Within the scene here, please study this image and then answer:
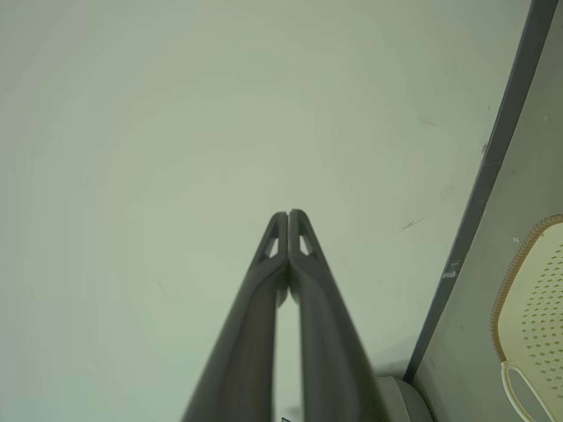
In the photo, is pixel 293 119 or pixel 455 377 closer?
pixel 293 119

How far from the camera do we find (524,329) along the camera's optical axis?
1.509ft

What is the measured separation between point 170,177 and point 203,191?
0.065 metres

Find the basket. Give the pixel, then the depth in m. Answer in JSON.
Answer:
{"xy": [561, 305], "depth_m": 0.452}

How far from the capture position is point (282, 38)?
0.436 metres

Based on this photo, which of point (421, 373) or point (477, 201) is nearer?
point (477, 201)

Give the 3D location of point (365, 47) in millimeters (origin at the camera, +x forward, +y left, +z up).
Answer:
(460, -134, 261)

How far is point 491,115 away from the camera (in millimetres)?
563

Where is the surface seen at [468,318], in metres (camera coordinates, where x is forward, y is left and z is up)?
(0.722, -0.461, -0.266)

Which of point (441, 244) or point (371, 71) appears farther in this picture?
point (441, 244)

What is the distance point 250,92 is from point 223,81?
0.047 meters

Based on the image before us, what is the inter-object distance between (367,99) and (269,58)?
0.612 feet

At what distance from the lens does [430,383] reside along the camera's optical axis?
0.947 meters

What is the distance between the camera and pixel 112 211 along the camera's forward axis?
1.779 feet

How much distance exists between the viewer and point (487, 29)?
1.529 feet

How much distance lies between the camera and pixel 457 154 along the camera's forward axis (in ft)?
1.999

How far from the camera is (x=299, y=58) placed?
1.497 feet

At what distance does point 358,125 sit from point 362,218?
0.757 feet
